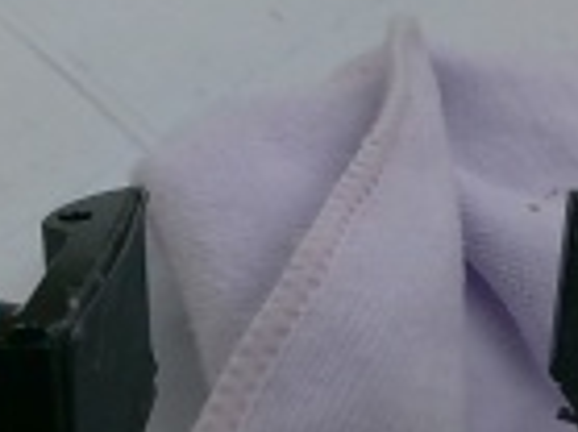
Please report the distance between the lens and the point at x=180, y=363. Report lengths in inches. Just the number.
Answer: 7
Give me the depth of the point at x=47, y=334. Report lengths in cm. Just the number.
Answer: 7
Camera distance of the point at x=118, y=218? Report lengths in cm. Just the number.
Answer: 10
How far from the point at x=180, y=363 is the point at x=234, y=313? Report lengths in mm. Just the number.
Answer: 36
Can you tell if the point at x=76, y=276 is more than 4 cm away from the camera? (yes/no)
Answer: Yes
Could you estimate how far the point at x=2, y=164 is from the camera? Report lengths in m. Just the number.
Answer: 0.20
